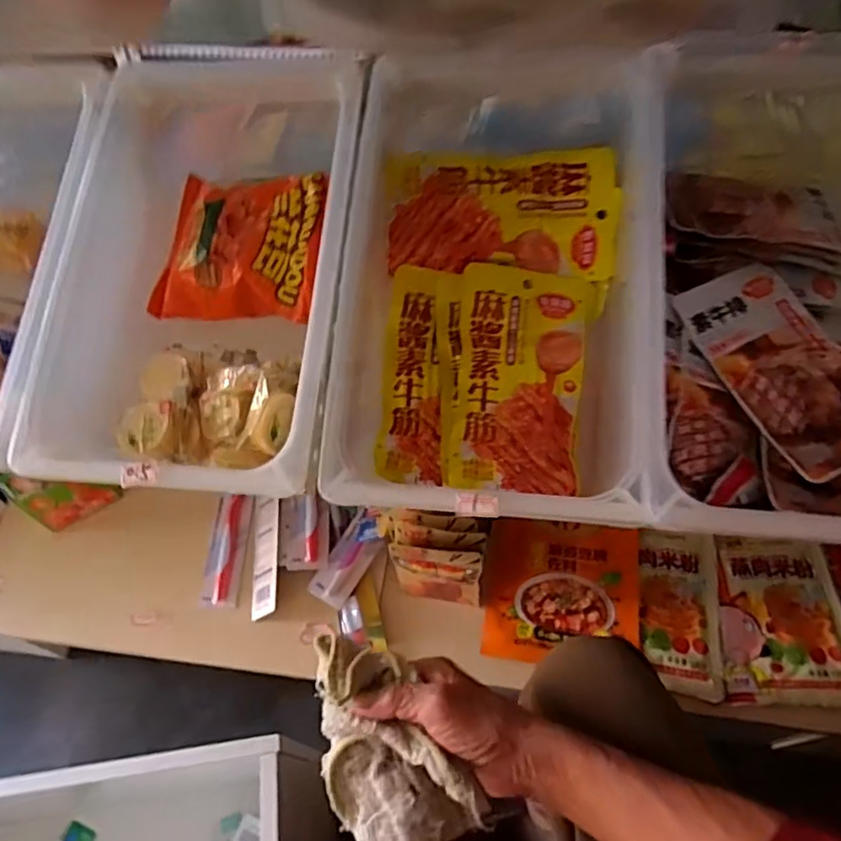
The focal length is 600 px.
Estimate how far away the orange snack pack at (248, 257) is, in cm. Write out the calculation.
Opposite edges: (147, 311), (327, 175)
True span ≈ 18.8 cm
Span in the image = √((327 − 147)² + (311 − 175)²) = 226 px
Depth = focal length × true span / span in the image = 600 × 18.8 / 226 = 49.9 cm
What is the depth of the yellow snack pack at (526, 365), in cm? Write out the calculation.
Opposite edges: (524, 269), (502, 489)
True span ≈ 16.5 cm
Span in the image = √((524 − 502)² + (489 − 269)²) = 221 px
Depth = focal length × true span / span in the image = 600 × 16.5 / 221 = 44.8 cm
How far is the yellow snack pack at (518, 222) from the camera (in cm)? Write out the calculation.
Opposite edges: (393, 214), (620, 214)
True span ≈ 17.2 cm
Span in the image = 620 − 393 = 227 px
Depth = focal length × true span / span in the image = 600 × 17.2 / 227 = 45.5 cm
